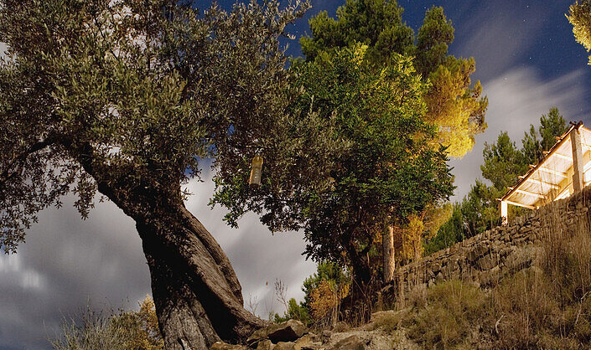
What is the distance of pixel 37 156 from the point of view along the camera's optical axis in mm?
11449

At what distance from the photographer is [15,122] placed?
908 centimetres

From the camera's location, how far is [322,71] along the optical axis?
54.2ft

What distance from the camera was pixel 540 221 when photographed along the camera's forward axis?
12.1 m

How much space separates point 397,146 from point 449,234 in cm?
1068

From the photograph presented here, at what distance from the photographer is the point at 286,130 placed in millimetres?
11353

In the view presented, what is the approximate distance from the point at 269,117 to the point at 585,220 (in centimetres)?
678

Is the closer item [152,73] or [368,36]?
[152,73]

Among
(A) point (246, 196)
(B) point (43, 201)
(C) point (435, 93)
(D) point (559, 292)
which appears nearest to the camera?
(D) point (559, 292)

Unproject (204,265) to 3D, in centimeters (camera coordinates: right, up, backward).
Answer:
(-201, -197, -1031)

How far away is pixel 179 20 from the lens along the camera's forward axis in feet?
34.8

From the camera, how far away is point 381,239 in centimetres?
1893

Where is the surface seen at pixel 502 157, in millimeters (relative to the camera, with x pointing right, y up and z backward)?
(11117, 1000, -26758)

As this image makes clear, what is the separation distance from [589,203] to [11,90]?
42.2ft

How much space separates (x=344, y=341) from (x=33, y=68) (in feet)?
26.0

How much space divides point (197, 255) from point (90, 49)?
4967mm

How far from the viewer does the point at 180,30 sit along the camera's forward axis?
34.4ft

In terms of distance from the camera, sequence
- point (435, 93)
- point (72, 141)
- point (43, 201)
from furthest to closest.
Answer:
1. point (435, 93)
2. point (43, 201)
3. point (72, 141)

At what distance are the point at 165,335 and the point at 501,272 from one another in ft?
23.0

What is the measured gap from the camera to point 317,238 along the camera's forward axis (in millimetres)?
17025

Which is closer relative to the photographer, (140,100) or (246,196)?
(140,100)

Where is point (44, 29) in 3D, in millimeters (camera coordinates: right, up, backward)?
(-5264, 3048, -9297)

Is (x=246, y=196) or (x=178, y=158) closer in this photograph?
(x=178, y=158)
